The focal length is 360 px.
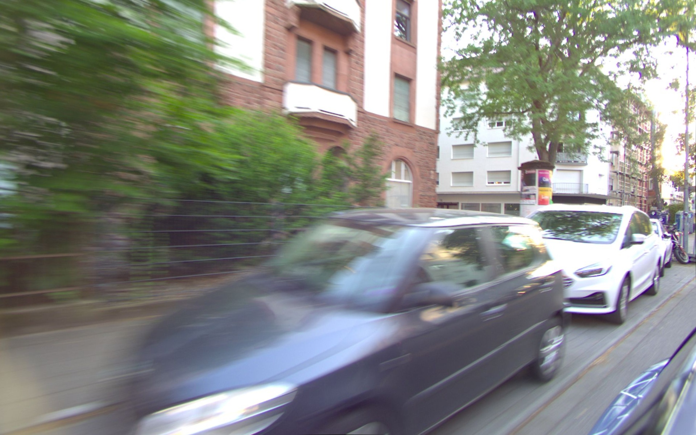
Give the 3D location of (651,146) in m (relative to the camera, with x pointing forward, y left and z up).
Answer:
(46.25, -39.61, 8.27)

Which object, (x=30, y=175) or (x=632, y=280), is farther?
(x=632, y=280)

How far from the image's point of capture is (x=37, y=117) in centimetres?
346

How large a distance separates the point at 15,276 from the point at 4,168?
1677 millimetres

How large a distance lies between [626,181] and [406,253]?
159 feet

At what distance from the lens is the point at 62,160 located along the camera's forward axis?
4.33m

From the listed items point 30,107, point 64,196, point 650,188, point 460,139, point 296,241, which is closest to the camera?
point 296,241

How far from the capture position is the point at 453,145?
123 ft

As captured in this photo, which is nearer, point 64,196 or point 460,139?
point 64,196

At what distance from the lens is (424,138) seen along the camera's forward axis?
17716mm

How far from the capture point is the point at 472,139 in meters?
36.5

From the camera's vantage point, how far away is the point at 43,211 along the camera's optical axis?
396 cm

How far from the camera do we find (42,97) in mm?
4149

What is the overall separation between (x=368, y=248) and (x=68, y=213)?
11.4ft

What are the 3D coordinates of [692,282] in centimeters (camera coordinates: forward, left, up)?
(823, -798, -152)

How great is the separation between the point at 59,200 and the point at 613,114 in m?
17.4

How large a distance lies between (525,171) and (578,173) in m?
19.7

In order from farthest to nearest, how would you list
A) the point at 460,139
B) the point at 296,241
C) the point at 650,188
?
the point at 650,188
the point at 460,139
the point at 296,241

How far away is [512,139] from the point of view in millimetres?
34945

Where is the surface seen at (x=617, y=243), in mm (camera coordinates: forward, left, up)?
(5139, -3918, -414)

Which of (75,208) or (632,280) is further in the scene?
(632,280)

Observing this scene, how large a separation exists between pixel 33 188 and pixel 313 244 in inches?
146

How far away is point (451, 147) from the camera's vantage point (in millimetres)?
37523
